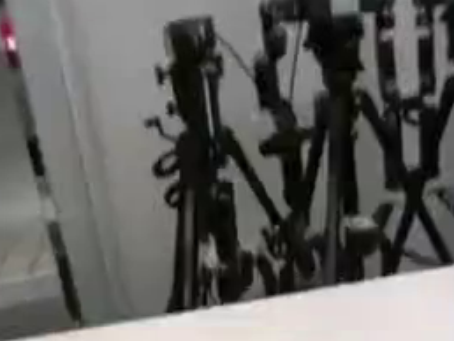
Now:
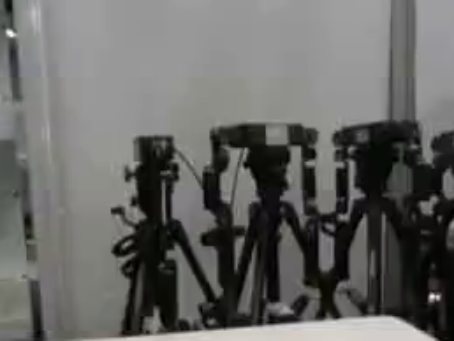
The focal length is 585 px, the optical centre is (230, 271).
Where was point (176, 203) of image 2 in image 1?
[224, 104]
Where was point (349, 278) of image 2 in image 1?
[440, 175]
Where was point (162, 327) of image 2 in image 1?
[220, 262]
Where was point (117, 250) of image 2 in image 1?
[157, 169]
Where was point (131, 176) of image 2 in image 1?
[164, 77]
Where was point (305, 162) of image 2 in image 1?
[380, 34]
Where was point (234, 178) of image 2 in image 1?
[293, 65]
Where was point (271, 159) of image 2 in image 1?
[340, 34]
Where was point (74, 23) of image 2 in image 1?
out of view
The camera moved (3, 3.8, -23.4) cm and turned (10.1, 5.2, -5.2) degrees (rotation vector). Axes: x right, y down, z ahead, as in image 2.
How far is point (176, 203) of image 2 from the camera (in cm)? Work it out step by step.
Match in image 1: (224, 104)
Lens distortion: small
Without the rotation = (224, 104) rotated by (-10.1, -5.2, 5.2) degrees = (182, 209)
Disparity in x = 182 - 176 = 6 px, too small to triangulate
Depth by eye ~ 169.0 cm
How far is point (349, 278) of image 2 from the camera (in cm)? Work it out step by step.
Match in image 1: (440, 175)
Lens distortion: small
Without the rotation = (440, 175) rotated by (-10.1, -5.2, 5.2) degrees = (383, 296)
Disparity in x = 383 - 349 = 34 px
Pixels from centre = 383 - 230 = 153 px
Depth = (focal length * move right - pixels from centre * move ahead) / disparity = (585 * 3 - 153 * (-23.4)) / 34 = (1755 - (-3580.2)) / 34 = 5335.2 / 34 = 156.9 cm
